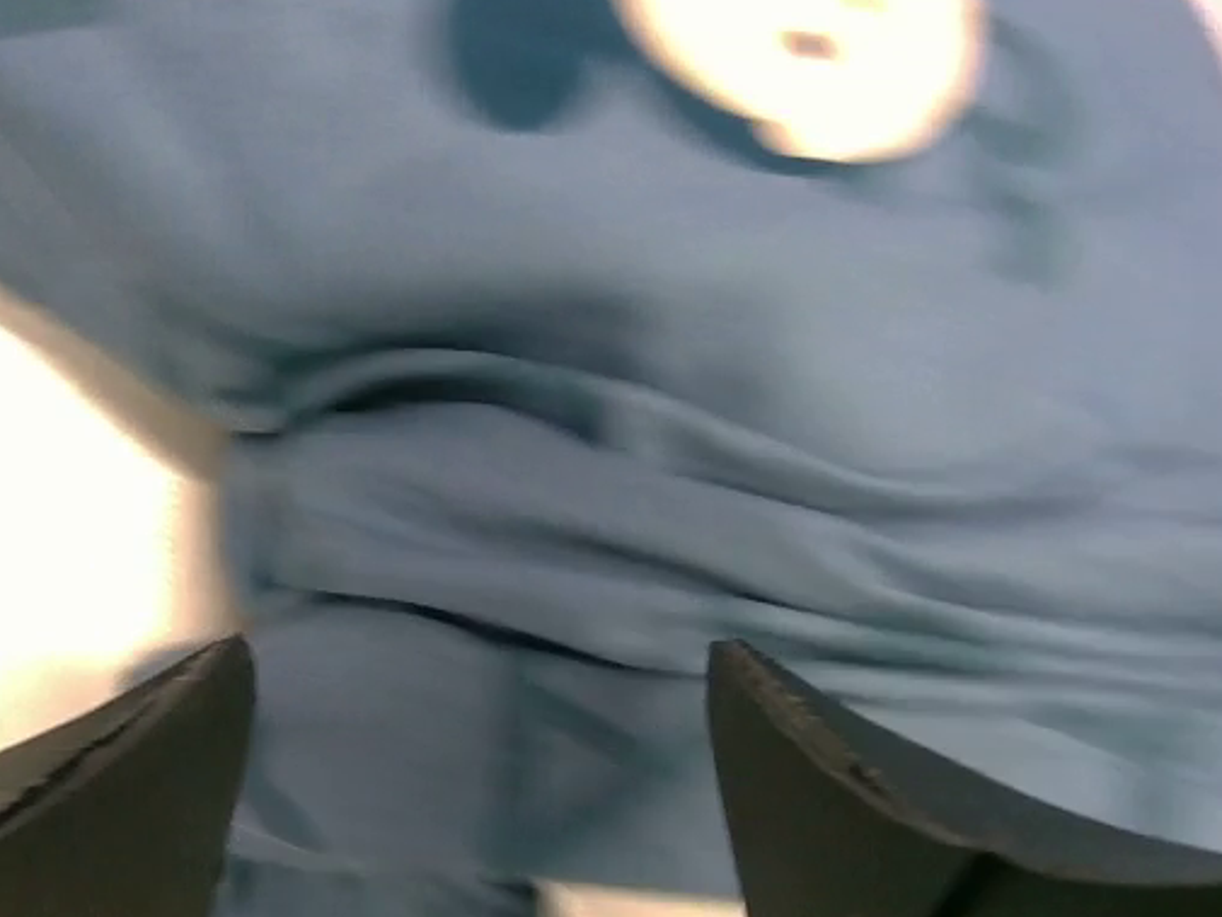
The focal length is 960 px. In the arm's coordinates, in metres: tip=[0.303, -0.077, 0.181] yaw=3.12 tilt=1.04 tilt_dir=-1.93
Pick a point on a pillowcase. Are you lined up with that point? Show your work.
Pillowcase: pixel (715, 439)
Spot straight below the gripper: (360, 640)
Error right in the image ≈ 0.058 m
Error up in the image ≈ 0.041 m
Image right, in the arm's axes = (cos(yaw), sin(yaw)) = (cos(3.12), sin(3.12)) = (-1.000, 0.022)
Image up, in the arm's axes = (-sin(yaw), cos(yaw)) = (-0.022, -1.000)
Move = error right × image right + error up × image up = 0.058 × (-1.000, 0.022) + 0.041 × (-0.022, -1.000) = (-0.059, -0.040) m
Goal = tip + move = (0.303, -0.077) + (-0.059, -0.040) = (0.244, -0.117) m
Length of the move = √((-0.059)² + (-0.040)²) = 0.071 m
Lined up (within 0.02 m)? 0.071 ≥ 0.02, so no
